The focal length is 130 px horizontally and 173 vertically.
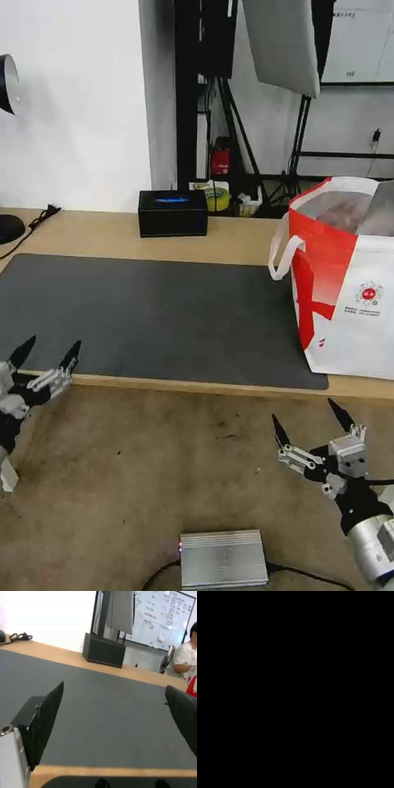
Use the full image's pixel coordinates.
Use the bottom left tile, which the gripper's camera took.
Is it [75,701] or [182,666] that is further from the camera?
[182,666]

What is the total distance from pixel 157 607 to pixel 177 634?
2.465ft

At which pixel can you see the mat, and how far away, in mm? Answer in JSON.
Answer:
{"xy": [104, 713], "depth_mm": 318}

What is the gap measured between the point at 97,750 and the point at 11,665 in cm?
34.6

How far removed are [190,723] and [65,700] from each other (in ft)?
0.885

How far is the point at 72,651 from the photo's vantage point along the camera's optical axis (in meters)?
0.778

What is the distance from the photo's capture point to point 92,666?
0.622 metres

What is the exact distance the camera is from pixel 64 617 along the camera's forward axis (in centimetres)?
74.7

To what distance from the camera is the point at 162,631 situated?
3.058 metres

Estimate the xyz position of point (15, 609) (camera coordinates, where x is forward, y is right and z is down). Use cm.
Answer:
(70.1, -43.1, -31.4)

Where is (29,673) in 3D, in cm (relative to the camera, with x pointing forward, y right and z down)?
(39.3, -20.1, -3.5)

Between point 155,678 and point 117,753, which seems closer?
point 117,753

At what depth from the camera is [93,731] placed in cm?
26.0

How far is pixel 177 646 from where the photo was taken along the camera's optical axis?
10.540 feet

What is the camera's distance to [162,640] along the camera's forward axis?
10.220 feet

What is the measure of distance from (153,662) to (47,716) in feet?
12.133

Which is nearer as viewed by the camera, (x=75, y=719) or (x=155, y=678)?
(x=75, y=719)

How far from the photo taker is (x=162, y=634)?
3077mm
